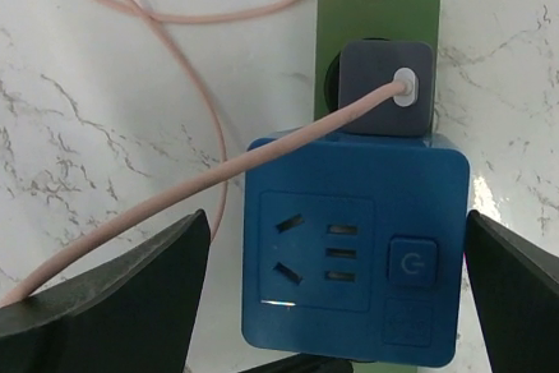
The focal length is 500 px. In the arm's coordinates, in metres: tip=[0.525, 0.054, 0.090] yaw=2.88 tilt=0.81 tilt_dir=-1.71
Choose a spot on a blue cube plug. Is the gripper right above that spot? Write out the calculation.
Blue cube plug: at (356, 219)
Spot straight below the gripper: (334, 226)
Gap right in the image: about 0.008 m
Gap up in the image: about 0.006 m
Image right, in the arm's axes = (cos(yaw), sin(yaw)) = (cos(2.88), sin(2.88)) = (-0.966, 0.259)
Image up, in the arm's axes = (-sin(yaw), cos(yaw)) = (-0.259, -0.966)
Move = gap right * image right + gap up * image up = 0.008 * (-0.966, 0.259) + 0.006 * (-0.259, -0.966) = (-0.009, -0.004) m
Goal = tip + move = (0.525, 0.054) + (-0.009, -0.004) = (0.516, 0.050) m
Distance to move = sqrt((-0.009)^2 + (-0.004)^2) = 0.010 m
Lined up (within 0.02 m)? 0.010 < 0.02, so yes
